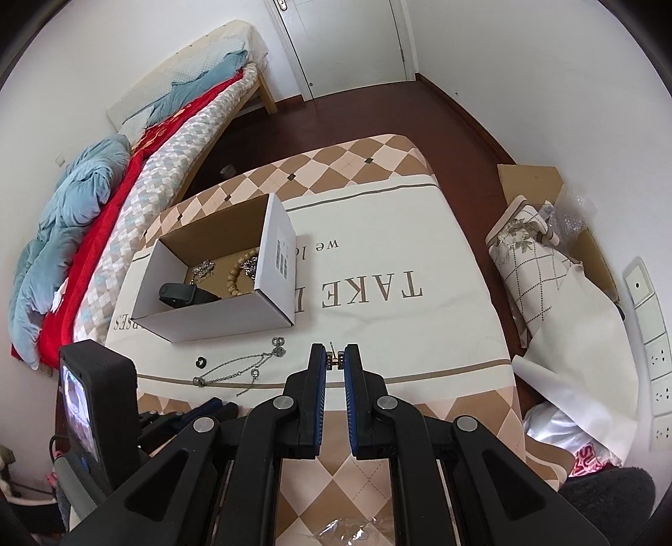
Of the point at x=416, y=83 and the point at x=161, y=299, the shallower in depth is the point at x=161, y=299.
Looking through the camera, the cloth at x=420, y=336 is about 0.212 meters away.
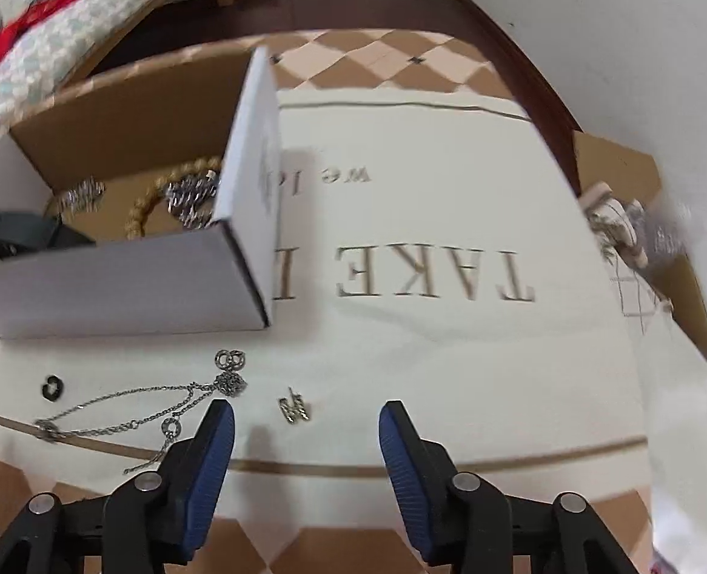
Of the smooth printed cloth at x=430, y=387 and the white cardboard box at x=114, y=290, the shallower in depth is the white cardboard box.
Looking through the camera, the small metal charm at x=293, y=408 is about 0.142 meters away.
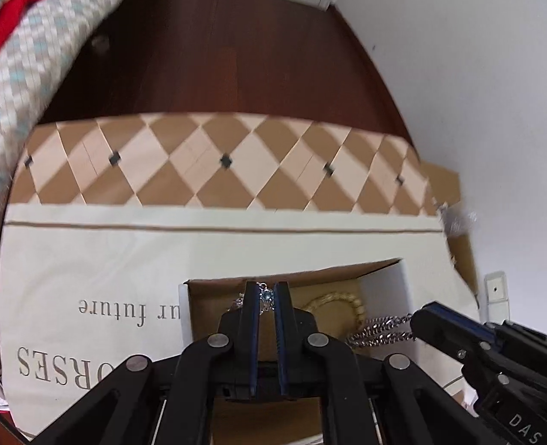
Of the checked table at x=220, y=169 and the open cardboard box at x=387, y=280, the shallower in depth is the open cardboard box.
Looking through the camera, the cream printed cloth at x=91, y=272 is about 0.193 meters away.
